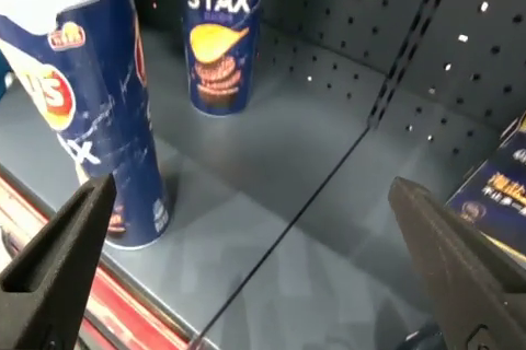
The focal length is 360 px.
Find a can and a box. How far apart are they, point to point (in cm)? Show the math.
Can: pixel (220, 21), depth ≈ 30.4 cm
Box: pixel (517, 198), depth ≈ 29.0 cm
Difference in the image plane ≈ 28.4 cm
Depth difference = 30.4 - 29.0 = 1.4 cm
Distance = √(difference in the image plane² + depth difference²) = √(28.4² + 1.4²) = 28.4 cm
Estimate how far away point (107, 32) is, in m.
0.157
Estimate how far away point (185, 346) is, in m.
0.260
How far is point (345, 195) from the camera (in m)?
0.347
